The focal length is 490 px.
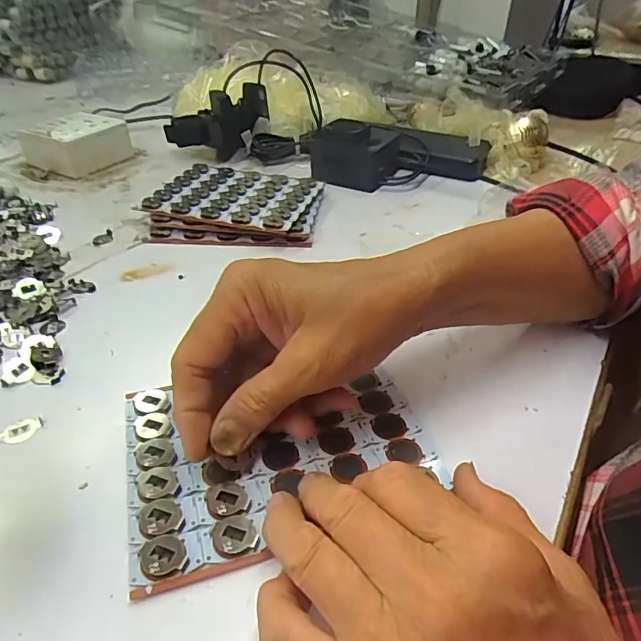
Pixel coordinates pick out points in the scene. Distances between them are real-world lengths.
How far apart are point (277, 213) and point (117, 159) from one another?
10.02 inches

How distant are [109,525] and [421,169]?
449mm

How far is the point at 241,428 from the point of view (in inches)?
9.10

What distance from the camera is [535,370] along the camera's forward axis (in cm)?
30.6

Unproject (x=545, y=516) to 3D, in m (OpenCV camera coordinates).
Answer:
(0.104, 0.090, 0.227)

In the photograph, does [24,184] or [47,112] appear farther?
[47,112]

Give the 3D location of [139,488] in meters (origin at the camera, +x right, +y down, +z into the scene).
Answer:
(-0.085, 0.079, 0.232)

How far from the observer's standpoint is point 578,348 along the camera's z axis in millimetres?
318

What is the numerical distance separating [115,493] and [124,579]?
4.3cm

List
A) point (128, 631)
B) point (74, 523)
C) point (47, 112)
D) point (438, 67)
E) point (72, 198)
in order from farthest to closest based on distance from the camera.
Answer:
point (47, 112)
point (438, 67)
point (72, 198)
point (74, 523)
point (128, 631)

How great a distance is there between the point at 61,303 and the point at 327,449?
9.02 inches

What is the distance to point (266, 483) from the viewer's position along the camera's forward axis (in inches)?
9.41

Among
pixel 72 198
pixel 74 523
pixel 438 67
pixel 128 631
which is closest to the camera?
pixel 128 631

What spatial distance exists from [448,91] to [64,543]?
57.4 centimetres

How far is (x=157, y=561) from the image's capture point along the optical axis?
202 millimetres

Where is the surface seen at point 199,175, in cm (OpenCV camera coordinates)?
(-12.4, -14.9, 50.5)

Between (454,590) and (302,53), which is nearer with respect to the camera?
(454,590)

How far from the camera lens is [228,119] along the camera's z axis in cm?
55.2

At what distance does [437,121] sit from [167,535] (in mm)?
543

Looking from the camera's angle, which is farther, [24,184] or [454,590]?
[24,184]

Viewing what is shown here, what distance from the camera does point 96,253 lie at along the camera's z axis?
0.415 meters

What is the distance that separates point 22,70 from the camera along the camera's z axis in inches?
33.32

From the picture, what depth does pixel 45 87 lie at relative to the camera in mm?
828
